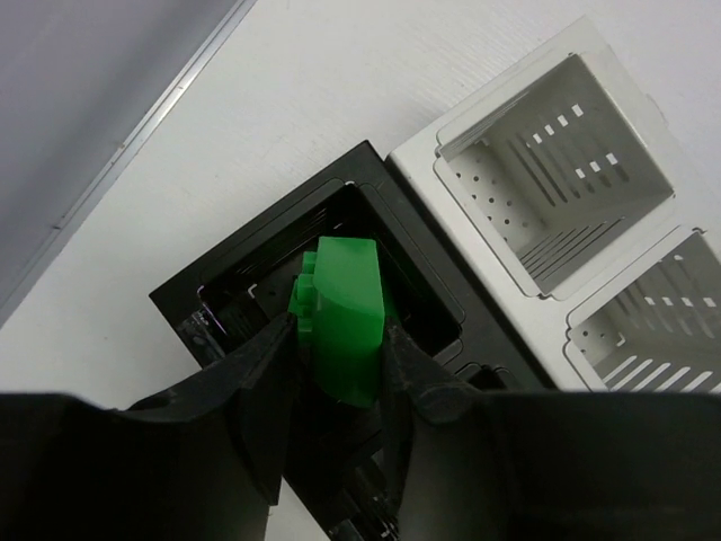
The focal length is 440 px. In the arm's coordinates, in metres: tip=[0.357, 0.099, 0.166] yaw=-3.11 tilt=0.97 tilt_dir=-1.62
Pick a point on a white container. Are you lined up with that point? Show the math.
White container: pixel (557, 179)
Where the gripper would land if lowered vertically: (336, 324)
Gap right in the image ~ 0.132 m
Gap up in the image ~ 0.079 m
Image right, in the arm's axes = (cos(yaw), sin(yaw)) = (cos(-3.11), sin(-3.11)) = (-1.000, -0.032)
Image up, in the arm's axes = (-sin(yaw), cos(yaw)) = (0.032, -1.000)
Move = gap right * image right + gap up * image up = 0.132 * (-1.000, -0.032) + 0.079 * (0.032, -1.000) = (-0.129, -0.083) m
Goal = tip + move = (0.357, 0.099) + (-0.129, -0.083) = (0.228, 0.016) m
Distance to move = sqrt((-0.129)**2 + (-0.083)**2) = 0.153 m
Lined up (within 0.02 m)? 0.153 >= 0.02, so no
